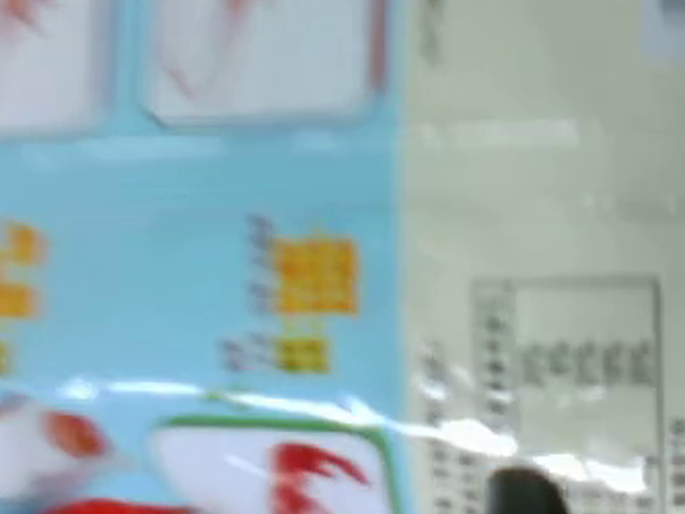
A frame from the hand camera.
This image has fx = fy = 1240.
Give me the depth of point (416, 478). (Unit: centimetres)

16.6 cm, roughly.

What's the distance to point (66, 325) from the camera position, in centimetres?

The depth is 18.7 cm.

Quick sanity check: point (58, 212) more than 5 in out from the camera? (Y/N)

Y

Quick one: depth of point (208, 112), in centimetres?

17.2 cm from the camera.

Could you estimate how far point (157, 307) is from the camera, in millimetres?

I'd say 178 mm.

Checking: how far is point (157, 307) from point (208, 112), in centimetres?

That's roughly 2.9 cm.

